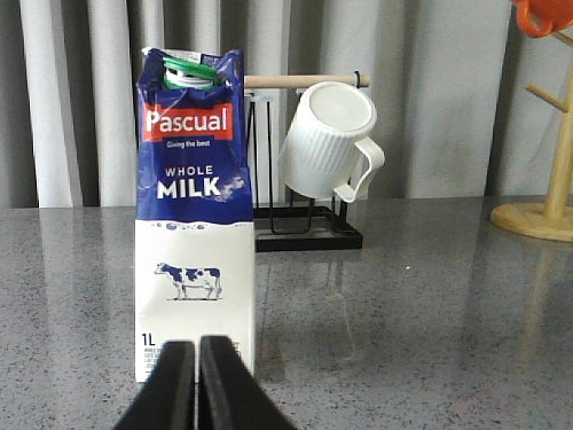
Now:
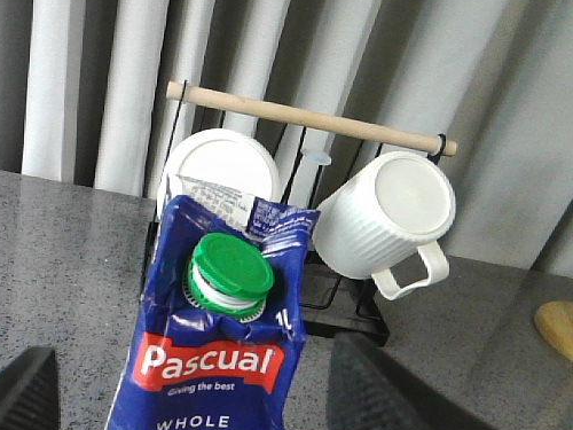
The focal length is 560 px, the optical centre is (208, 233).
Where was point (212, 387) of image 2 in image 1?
[195, 144]
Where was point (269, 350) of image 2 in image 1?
[224, 108]
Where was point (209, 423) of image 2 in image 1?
[199, 172]
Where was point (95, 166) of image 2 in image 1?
[99, 189]
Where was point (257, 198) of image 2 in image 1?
[203, 55]
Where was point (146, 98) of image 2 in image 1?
[127, 119]
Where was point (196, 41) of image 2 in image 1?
hidden
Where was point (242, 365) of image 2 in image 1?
[210, 126]
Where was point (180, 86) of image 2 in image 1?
hidden
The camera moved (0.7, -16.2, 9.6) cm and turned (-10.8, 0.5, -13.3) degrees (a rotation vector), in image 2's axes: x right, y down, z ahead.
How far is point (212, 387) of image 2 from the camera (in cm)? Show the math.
Match in image 1: (195, 144)
Lens distortion: small
Corrected for the turn = (195, 144) rotated by (10.8, -0.5, 13.3) degrees = (224, 31)
Disparity in y = 31 - 387 = -356 px
Pixels from centre = 31 - 233 = -202 px
Depth = (focal length * move down - pixels from centre * move ahead) / disparity = (560 * (-16.2) - (-202) * 9.6) / (-356) = (-9072 - (-1939.2)) / (-356) = -7132.8 / (-356) = 20.0 cm
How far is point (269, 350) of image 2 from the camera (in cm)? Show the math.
Match in image 1: (224, 108)
Lens distortion: small
Corrected for the turn = (224, 108) rotated by (10.8, -0.5, 13.3) degrees = (263, -1)
Disparity in y = -1 - 350 = -351 px
Pixels from centre = -1 - 233 = -234 px
Depth = (focal length * move down - pixels from centre * move ahead) / disparity = (560 * (-16.2) - (-234) * 9.6) / (-351) = (-9072 - (-2246.4)) / (-351) = -6825.6 / (-351) = 19.4 cm
